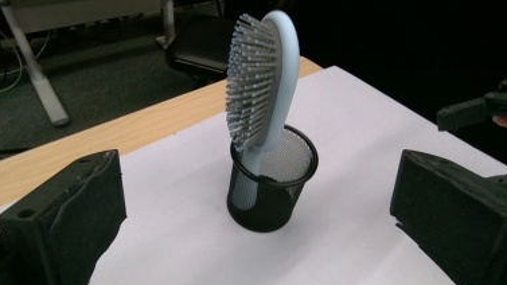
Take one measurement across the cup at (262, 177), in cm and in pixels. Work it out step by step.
Physical size: about 7.8 cm
Edge pixels: (231, 176), (306, 180)
Size in pixels = sqrt((306 - 231)^2 + (180 - 176)^2) = 75 px
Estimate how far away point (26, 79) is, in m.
1.487
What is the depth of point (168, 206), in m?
0.355
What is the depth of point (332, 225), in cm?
36.2
